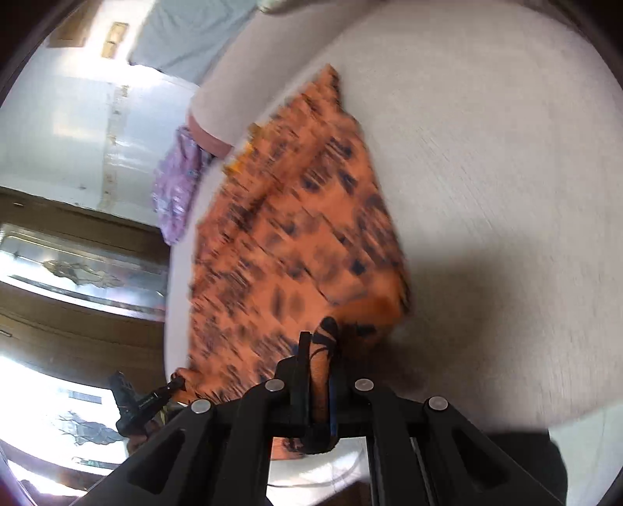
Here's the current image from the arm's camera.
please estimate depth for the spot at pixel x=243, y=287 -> Approximately 28.1 centimetres.
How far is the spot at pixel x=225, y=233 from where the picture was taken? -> Approximately 36.0 centimetres.
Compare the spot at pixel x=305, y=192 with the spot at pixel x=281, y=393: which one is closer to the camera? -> The spot at pixel x=281, y=393.
